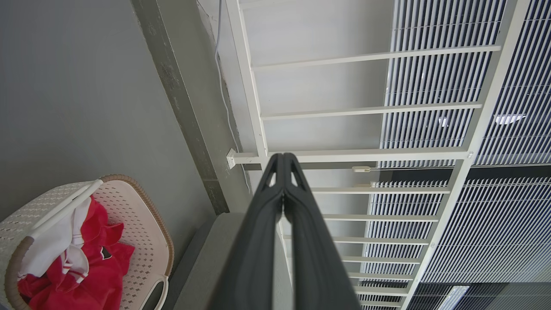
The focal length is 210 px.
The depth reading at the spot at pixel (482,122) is seventy centimetres.
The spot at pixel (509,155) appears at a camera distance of eighty-six centimetres.
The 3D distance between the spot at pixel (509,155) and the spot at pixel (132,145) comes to one hundred forty-four centimetres.
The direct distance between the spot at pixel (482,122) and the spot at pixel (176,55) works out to one hundred four centimetres.
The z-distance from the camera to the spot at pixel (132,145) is fifty-five centimetres.
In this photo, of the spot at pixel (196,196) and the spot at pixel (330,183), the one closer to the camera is the spot at pixel (196,196).
